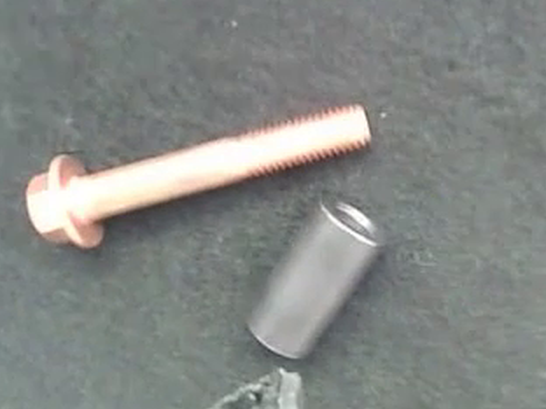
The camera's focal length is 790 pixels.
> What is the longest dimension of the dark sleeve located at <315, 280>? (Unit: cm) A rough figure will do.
~4 cm
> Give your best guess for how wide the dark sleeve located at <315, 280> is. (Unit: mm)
~16 mm
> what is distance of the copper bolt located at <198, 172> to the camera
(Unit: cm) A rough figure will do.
~17 cm
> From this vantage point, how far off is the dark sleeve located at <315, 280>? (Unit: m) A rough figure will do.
~0.17 m
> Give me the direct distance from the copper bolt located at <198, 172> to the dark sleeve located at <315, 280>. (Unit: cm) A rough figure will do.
~3 cm
